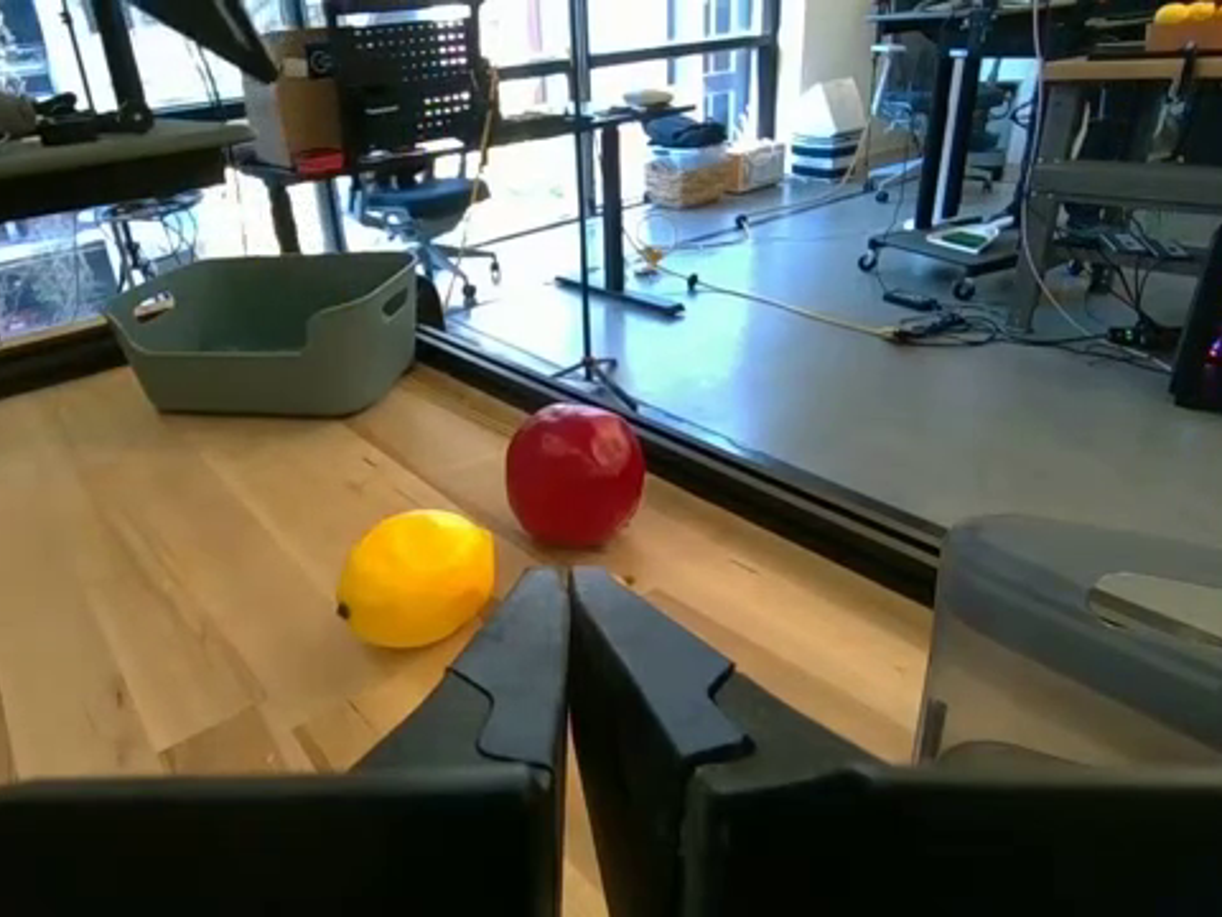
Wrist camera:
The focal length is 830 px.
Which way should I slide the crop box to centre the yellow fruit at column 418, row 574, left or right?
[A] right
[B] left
[B] left
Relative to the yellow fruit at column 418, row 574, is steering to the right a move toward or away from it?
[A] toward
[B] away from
[B] away from
